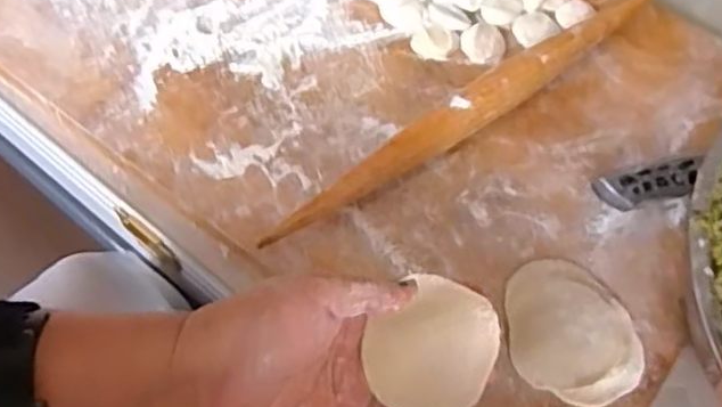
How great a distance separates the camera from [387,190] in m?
0.510

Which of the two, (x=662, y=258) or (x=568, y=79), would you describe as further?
(x=568, y=79)

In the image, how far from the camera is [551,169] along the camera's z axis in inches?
20.55

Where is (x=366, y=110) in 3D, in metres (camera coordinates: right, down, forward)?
(0.004, -0.066, 0.541)

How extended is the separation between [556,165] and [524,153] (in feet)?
0.076

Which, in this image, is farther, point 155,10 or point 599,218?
point 155,10

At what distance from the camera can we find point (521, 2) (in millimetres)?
588

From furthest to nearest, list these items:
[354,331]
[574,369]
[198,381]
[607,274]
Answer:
[607,274], [574,369], [354,331], [198,381]

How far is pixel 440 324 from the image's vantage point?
1.205 feet

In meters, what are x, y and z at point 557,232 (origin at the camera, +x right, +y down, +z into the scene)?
(0.129, 0.019, 0.502)

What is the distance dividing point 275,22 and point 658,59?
29.0cm

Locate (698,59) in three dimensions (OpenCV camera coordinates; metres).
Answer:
(0.256, -0.109, 0.580)

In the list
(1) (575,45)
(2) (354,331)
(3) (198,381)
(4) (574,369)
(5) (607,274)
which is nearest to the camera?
(3) (198,381)

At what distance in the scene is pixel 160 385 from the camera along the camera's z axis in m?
0.321

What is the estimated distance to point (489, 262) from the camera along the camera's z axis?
491 mm

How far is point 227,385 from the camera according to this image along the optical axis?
32.8 cm

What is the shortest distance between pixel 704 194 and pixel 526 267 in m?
0.119

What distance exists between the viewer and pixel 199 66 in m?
0.556

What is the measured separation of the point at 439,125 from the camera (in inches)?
19.71

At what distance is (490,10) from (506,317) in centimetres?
24.2

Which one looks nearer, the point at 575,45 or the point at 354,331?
the point at 354,331

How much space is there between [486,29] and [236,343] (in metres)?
0.345

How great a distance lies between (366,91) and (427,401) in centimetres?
25.9
